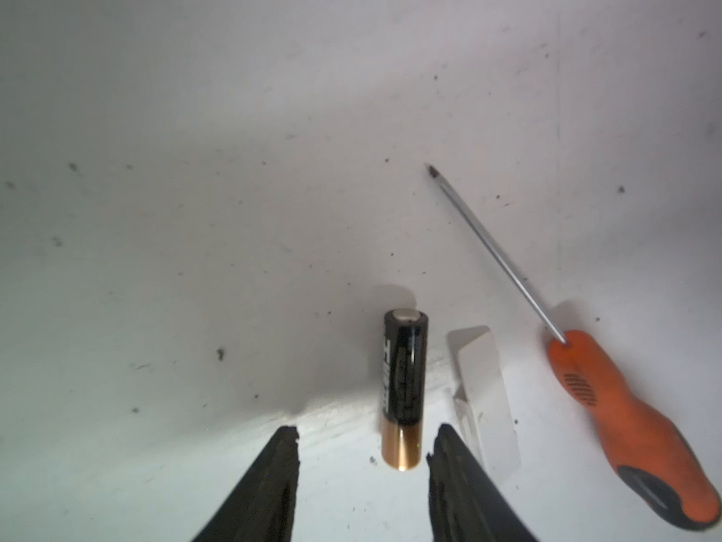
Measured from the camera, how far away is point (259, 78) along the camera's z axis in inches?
3.47

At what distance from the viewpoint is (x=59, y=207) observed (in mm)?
89

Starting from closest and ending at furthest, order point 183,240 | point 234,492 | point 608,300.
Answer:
point 234,492 → point 183,240 → point 608,300

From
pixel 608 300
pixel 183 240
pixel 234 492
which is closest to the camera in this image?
pixel 234 492

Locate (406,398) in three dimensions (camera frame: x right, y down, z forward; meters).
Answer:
(0.015, 0.039, 0.099)

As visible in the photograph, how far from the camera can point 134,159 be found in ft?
0.29

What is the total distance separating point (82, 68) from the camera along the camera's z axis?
3.27 inches

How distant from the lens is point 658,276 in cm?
11.6

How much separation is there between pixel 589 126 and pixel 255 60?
0.361 ft

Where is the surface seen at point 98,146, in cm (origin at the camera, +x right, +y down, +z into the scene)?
(-7.4, -3.3, 8.7)

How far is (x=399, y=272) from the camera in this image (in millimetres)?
104

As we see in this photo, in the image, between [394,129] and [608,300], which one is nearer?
[394,129]

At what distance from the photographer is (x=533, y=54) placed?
3.74 inches

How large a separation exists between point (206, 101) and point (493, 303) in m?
0.11

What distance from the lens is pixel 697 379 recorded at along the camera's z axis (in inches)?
5.02

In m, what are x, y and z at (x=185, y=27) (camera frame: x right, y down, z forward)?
(-0.048, -0.063, 0.084)

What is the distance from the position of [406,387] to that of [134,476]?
99mm

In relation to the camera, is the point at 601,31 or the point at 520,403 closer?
the point at 601,31

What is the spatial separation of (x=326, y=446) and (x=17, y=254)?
0.11 meters

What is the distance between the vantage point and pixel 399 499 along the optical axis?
12.2 centimetres

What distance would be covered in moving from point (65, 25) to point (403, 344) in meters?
0.12

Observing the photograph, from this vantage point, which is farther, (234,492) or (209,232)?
(209,232)

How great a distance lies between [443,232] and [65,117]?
0.11 m
